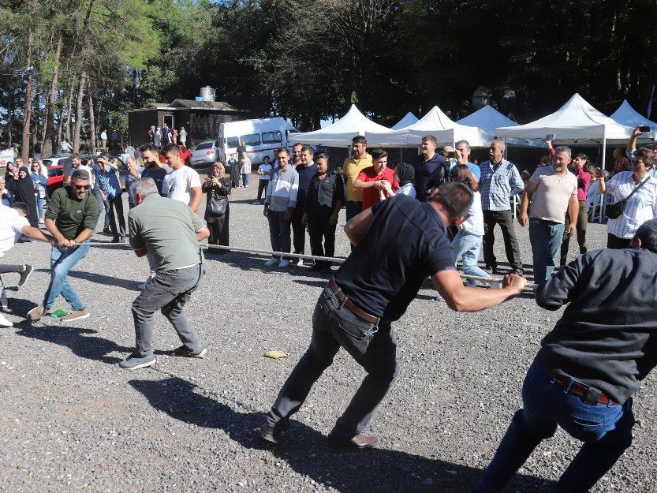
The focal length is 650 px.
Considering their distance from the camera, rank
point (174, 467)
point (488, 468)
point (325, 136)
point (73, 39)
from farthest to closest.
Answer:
1. point (73, 39)
2. point (325, 136)
3. point (174, 467)
4. point (488, 468)

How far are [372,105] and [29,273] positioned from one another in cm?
3155

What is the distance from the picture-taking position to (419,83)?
33.9 m

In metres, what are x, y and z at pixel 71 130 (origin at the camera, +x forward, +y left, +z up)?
(56.02, 22.36, 10.08)

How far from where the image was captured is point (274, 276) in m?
9.43

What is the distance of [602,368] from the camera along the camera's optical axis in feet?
9.55

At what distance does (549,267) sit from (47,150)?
3697 centimetres

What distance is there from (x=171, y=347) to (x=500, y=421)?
10.2 feet

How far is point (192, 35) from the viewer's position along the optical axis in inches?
2035

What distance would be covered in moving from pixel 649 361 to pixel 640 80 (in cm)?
3088

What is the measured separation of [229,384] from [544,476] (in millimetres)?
2477

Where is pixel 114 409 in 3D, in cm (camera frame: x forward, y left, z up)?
(470, 156, -119)

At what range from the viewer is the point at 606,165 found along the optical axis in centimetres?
2391

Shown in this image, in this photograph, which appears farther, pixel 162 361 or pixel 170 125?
pixel 170 125

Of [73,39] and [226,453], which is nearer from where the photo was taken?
[226,453]

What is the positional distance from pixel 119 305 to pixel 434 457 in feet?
16.4

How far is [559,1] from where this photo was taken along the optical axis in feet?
89.6

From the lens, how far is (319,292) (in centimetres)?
840

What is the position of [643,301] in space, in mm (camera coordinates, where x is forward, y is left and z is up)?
(2869, -1351, -237)

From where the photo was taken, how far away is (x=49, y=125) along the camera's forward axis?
3745 cm

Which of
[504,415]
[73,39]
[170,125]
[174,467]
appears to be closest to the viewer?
[174,467]

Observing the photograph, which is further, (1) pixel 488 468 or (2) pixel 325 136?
(2) pixel 325 136

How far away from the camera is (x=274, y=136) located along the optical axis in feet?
108
